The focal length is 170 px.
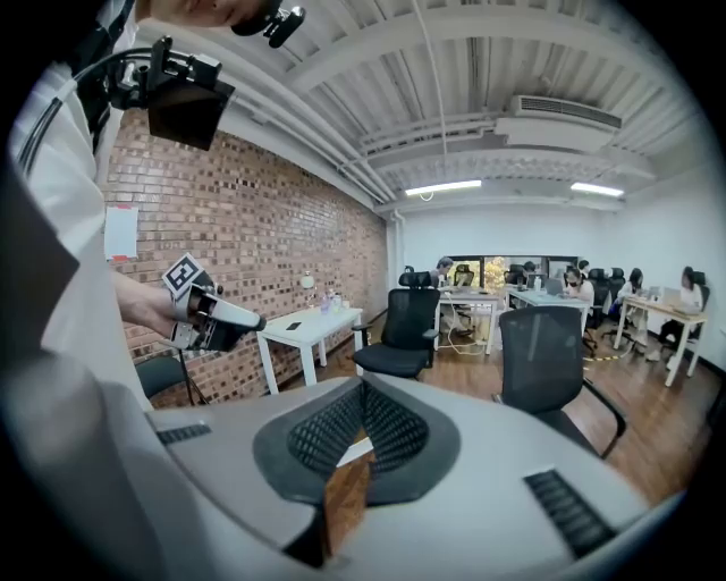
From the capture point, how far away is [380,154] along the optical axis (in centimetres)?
187.4

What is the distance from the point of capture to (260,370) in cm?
132.2

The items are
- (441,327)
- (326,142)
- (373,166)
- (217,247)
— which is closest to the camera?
(217,247)

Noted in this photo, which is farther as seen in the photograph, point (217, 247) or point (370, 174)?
point (370, 174)

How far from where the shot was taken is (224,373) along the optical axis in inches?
40.50

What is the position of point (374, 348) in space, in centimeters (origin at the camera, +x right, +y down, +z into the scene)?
(11.8, 49.5, 134.8)

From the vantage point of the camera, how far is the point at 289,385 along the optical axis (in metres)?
1.597

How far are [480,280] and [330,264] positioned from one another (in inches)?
136.26

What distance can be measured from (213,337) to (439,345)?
2.594 meters

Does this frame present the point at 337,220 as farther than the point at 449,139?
Yes

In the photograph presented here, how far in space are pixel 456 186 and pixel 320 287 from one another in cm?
252.4

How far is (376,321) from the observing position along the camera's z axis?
358.9 centimetres

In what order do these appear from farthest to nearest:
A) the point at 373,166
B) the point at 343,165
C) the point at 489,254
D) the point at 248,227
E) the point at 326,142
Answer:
the point at 489,254, the point at 373,166, the point at 343,165, the point at 326,142, the point at 248,227

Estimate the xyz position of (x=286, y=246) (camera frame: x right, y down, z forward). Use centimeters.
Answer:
(-73.5, -41.3, 159.8)

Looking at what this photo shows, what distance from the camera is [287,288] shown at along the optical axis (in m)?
1.631

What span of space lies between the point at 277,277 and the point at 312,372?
3.050 ft

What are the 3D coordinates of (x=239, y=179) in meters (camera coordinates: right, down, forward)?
(-1.000, -0.901, 1.104)

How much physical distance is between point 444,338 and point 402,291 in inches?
55.44

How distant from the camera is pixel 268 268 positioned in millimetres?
1429

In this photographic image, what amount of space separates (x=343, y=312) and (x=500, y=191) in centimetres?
374.3

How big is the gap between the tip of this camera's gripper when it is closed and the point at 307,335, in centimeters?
106.8

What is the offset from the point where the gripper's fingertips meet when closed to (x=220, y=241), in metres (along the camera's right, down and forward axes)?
(-1.029, -0.403, 0.931)

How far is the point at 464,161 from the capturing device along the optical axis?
7.660 ft

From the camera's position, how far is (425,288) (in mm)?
1585

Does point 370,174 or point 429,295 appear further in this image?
point 370,174

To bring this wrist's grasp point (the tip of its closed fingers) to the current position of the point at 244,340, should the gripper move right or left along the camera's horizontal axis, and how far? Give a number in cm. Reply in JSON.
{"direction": "left", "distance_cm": 94.3}

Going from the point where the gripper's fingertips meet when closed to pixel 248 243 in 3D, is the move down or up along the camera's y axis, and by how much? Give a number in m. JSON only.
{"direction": "up", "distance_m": 0.426}
